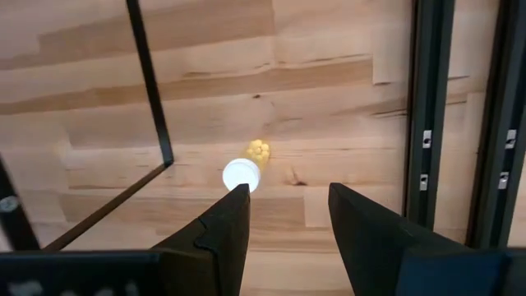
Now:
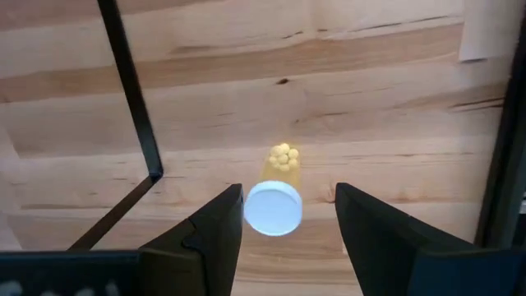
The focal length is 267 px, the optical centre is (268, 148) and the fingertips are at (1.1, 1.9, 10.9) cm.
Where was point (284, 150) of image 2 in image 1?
[258, 144]
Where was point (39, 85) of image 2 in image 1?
[92, 98]
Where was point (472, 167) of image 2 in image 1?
[391, 158]
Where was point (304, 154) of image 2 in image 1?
[272, 148]
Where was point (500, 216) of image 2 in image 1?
[411, 194]
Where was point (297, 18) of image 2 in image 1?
[264, 54]
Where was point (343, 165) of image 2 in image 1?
[300, 156]
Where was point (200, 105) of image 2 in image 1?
[201, 112]
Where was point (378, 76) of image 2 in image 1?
[321, 93]
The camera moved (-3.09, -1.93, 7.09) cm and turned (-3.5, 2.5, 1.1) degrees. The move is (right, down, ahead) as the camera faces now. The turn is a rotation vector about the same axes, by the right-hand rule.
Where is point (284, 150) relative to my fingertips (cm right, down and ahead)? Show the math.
In image 1: (258, 144)
Lens distortion: small
Corrected for the turn = (258, 144) rotated by (3.5, -2.5, -1.1) degrees = (246, 128)
Disparity in x = 246 − 284 = -38 px
Pixels from centre = 246 − 268 = -22 px
Depth = (focal length × move right − pixels from centre × move ahead) ÷ disparity = (267 × (-3.09) − (-22) × 7.09) ÷ (-38) = (-825.03 − (-155.98)) ÷ (-38) = -669.05 ÷ (-38) = 17.6 cm
Right of the camera = (x − centre x) × depth ÷ focal length = (284 − 268) × 17.6 ÷ 267 = 1.1 cm
Down from the camera = (y − centre y) × depth ÷ focal length = (150 − 148) × 17.6 ÷ 267 = 0.1 cm
From the fingertips = (right, down, depth) − fingertips = (1.1, 0.1, 17.6) − (1.1, 1.9, 10.9) = (0.0, -1.8, 6.7) cm
If I closed now, would that point be between the fingertips? no
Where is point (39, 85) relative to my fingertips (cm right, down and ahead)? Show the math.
In image 1: (92, 98)
Lens distortion: small
Corrected for the turn = (92, 98) rotated by (3.5, -2.5, -1.1) degrees = (71, 83)
Disparity in x = 71 − 39 = 32 px
Pixels from centre = 71 − 268 = -197 px
Depth = (focal length × move right − pixels from centre × move ahead) ÷ disparity = (267 × (-3.09) − (-197) × 7.09) ÷ 32 = (-825.03 − (-1396.73)) ÷ 32 = 571.7 ÷ 32 = 17.9 cm
Right of the camera ≈ -15.6 cm
Down from the camera ≈ -4.3 cm
From the fingertips = (right, down, depth) − fingertips = (-15.6, -4.3, 17.9) − (1.1, 1.9, 10.9) = (-16.7, -6.2, 7.0) cm
If I closed now, would that point be between the fingertips? no
